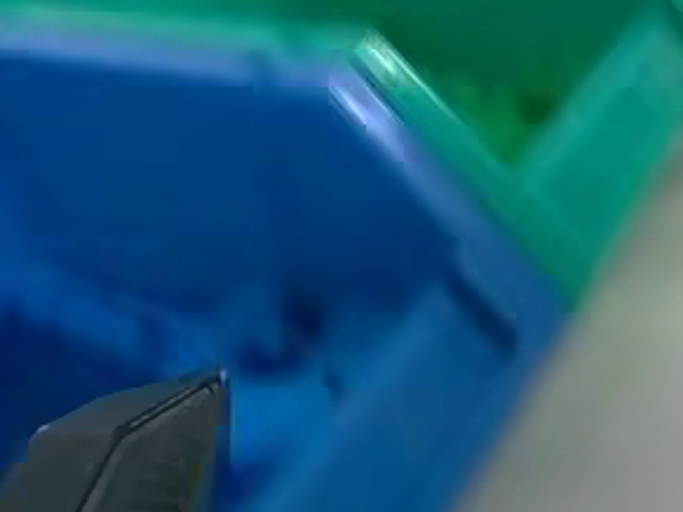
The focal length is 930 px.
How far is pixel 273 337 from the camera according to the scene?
206 mm

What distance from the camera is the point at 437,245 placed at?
0.579ft

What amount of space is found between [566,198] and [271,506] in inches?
3.82

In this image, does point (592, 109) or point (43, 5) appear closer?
point (592, 109)

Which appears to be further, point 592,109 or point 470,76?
point 470,76

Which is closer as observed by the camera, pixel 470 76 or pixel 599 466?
pixel 599 466

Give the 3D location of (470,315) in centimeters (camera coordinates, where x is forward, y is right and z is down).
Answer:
(17.4, 2.5, 1.1)

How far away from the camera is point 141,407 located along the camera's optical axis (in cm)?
8.5

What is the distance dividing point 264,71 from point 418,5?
0.451ft

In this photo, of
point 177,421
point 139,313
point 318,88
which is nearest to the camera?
point 177,421

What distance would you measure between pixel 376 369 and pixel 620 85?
107 mm

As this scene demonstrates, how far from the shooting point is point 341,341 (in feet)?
0.642

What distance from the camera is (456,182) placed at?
179mm

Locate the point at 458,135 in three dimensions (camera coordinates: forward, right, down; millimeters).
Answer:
(182, 23, -23)

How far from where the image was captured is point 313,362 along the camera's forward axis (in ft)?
0.640

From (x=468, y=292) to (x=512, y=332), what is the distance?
0.038 ft

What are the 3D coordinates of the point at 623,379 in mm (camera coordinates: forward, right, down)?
(205, 65, 28)

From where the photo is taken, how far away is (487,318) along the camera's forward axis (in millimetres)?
174

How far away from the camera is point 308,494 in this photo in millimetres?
144

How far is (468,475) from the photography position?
0.551 ft

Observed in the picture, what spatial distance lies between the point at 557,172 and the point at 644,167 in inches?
1.40

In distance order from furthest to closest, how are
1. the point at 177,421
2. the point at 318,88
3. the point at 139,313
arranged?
the point at 139,313, the point at 318,88, the point at 177,421
